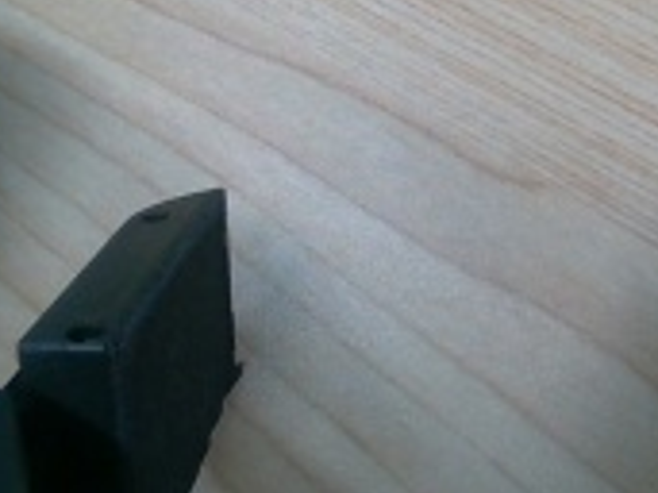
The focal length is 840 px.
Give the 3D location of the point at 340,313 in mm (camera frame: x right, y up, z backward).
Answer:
(2, -9, -109)

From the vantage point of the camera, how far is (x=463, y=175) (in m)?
0.117

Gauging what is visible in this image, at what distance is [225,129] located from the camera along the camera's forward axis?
12.3 centimetres

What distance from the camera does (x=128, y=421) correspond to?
0.067 m

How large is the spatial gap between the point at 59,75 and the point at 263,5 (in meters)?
0.033

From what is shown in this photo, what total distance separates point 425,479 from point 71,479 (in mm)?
44

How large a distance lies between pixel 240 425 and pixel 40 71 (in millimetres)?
65

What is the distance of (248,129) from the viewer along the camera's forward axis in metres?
0.123

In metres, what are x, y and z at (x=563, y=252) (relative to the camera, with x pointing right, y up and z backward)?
(0.032, -0.001, -0.110)

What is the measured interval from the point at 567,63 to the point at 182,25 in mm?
61

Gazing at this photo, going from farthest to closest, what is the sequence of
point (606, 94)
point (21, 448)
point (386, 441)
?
point (606, 94) > point (386, 441) > point (21, 448)

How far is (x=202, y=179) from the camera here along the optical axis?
0.392 ft

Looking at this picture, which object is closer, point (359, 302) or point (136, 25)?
point (359, 302)

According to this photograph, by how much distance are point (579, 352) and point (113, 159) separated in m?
0.070

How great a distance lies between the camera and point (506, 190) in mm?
115

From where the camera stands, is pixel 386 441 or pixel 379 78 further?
pixel 379 78

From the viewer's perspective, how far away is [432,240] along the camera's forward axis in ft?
0.369

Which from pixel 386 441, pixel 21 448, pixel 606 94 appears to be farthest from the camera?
pixel 606 94

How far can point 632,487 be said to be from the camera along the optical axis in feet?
0.314

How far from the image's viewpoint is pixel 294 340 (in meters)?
0.107

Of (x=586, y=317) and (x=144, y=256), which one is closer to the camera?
(x=144, y=256)

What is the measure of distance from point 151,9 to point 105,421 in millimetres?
87

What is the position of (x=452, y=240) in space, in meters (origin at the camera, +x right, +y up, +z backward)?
(0.017, 0.001, -0.112)
